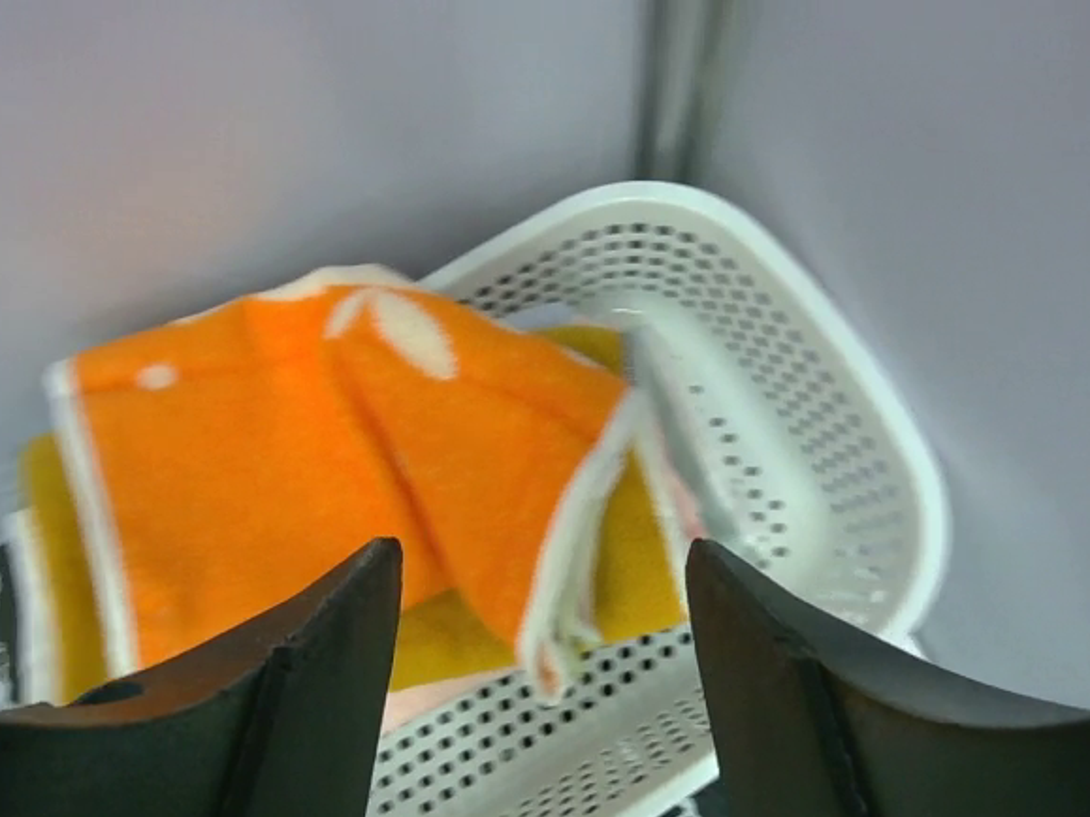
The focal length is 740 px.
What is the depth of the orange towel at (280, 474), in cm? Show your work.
Real size ≈ 18.6 cm
Endpoints: (65, 462), (608, 494)
Size in the image = √((608 − 65)² + (494 − 462)²) = 544 px
Depth = focal length × real size / size in the image = 740 × 18.6 / 544 = 25.3 cm
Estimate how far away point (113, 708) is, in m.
0.066
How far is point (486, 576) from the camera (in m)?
0.256
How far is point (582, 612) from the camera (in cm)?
26.2
